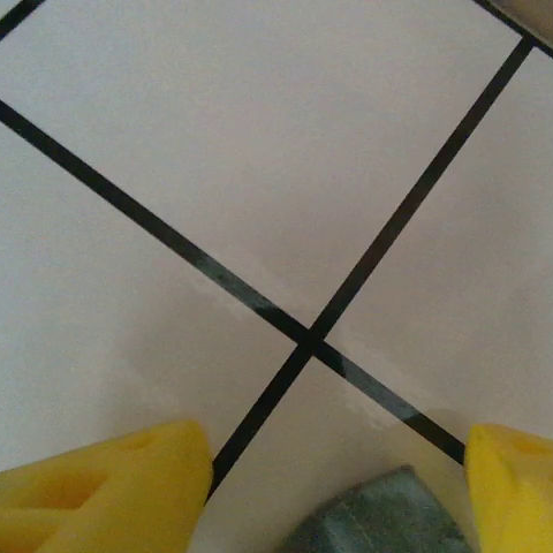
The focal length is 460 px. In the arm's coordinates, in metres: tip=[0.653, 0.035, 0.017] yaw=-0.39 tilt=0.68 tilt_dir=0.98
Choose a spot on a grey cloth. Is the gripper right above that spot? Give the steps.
Grey cloth: at (389, 513)
Going straight down, the gripper lands at: (330, 444)
Offset right in the picture ≈ 0.012 m
Offset up in the picture ≈ -0.014 m
Picture right, in the arm's axes = (cos(yaw), sin(yaw)) = (cos(-0.39), sin(-0.39)) = (0.925, -0.380)
Picture up, in the arm's axes = (-sin(yaw), cos(yaw)) = (0.380, 0.925)
Move = offset right × picture right + offset up × picture up = 0.012 × (0.925, -0.380) + (-0.014) × (0.380, 0.925) = (0.006, -0.018) m
Target = tip + move = (0.653, 0.035) + (0.006, -0.018) = (0.659, 0.017) m
Distance to move = √(0.006² + (-0.018)²) = 0.019 m
Lined up (within 0.02 m)? 0.019 < 0.02, so yes
